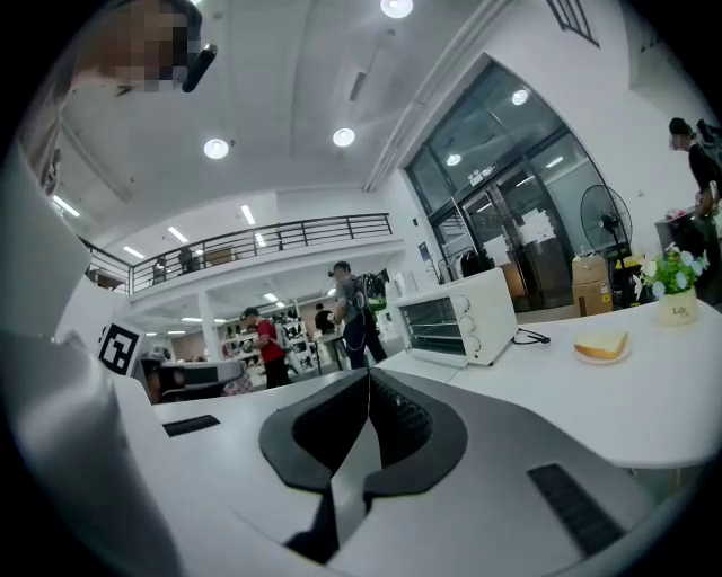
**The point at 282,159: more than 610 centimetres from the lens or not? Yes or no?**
No.

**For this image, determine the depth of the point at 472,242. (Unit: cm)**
That's 307.1 centimetres.

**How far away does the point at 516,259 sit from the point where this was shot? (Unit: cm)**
239.7 centimetres.

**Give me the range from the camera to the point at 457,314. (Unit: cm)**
I'd estimate 46.8 centimetres.

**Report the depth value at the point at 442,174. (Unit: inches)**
About 127.8 inches.

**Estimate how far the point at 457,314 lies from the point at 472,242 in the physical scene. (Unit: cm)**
My estimate is 330.1 centimetres.

